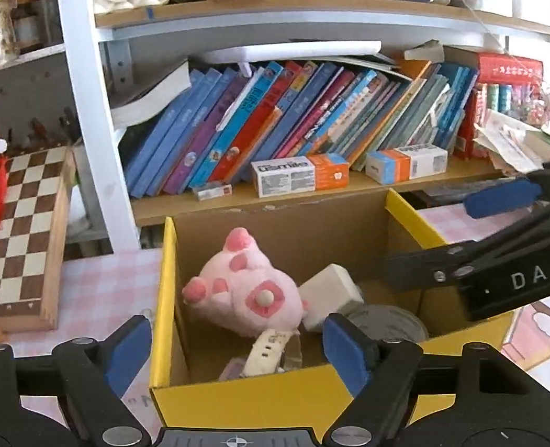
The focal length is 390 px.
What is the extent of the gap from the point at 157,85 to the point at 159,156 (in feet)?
0.411

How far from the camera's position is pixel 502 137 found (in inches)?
24.44

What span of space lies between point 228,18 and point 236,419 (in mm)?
551

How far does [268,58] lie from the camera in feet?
1.455

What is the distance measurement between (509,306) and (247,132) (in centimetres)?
52.2

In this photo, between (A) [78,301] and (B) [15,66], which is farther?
(B) [15,66]

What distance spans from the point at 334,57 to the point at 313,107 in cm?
8.8

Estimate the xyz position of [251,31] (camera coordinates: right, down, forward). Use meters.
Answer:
(-0.038, -0.363, 0.676)

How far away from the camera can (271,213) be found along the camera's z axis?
39.4 centimetres

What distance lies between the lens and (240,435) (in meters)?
0.060

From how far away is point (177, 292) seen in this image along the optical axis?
33.2 cm

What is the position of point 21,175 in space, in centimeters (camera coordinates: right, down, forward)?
(-36.4, -7.2, 47.6)

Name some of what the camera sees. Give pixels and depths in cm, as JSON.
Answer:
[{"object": "white block", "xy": [328, 293], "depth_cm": 33.6}, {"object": "pink plush pig", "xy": [245, 290], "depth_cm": 31.6}, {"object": "folding chessboard", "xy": [17, 243], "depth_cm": 40.7}, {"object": "white shelf post", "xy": [90, 76], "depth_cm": 42.3}]

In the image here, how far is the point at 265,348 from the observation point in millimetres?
264

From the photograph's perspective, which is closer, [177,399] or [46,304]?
[177,399]

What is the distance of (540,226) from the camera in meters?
0.122

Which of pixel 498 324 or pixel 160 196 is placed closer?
pixel 498 324

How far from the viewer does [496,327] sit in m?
0.226
